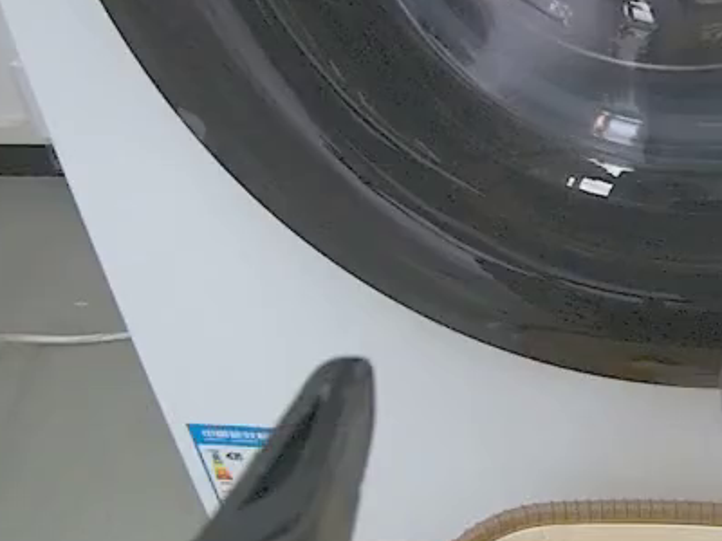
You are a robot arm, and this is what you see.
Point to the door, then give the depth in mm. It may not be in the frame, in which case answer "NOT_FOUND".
[434, 172], 383 millimetres
